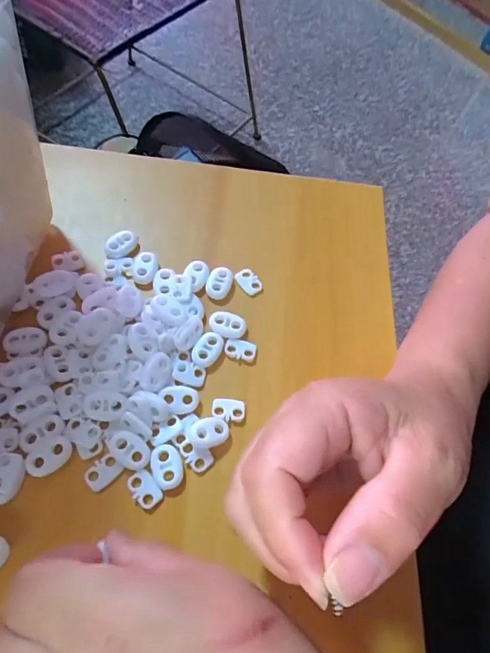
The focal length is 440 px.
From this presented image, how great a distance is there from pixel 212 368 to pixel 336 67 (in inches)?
51.84

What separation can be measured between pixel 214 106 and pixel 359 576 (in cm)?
126.2

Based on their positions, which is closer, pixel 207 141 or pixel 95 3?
pixel 207 141

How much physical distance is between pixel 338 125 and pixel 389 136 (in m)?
0.138

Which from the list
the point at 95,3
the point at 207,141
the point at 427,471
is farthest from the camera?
the point at 95,3

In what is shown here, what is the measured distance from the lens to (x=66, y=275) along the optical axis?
268 millimetres

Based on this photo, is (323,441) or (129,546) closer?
(323,441)

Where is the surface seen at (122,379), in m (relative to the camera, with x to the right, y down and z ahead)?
(-0.066, 0.029, 0.238)

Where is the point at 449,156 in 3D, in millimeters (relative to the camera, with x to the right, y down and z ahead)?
(546, -451, 1152)

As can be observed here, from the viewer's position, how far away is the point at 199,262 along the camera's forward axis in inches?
11.03

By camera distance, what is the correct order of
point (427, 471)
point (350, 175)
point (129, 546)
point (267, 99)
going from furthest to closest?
point (267, 99) > point (350, 175) > point (129, 546) > point (427, 471)

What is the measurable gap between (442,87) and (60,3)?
1.034 m

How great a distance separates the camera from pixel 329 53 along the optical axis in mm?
1326

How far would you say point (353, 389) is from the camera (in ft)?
0.535

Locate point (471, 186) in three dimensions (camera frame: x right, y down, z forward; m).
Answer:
(0.586, -0.360, 1.114)

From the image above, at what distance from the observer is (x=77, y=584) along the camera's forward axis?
151 millimetres

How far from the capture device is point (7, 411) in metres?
0.230

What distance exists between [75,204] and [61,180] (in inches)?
0.77

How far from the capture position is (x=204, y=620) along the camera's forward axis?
0.144m

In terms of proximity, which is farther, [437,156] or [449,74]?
[449,74]

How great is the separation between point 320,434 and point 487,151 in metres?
1.331

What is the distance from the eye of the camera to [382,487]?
0.449 feet

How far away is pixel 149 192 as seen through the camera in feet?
1.112
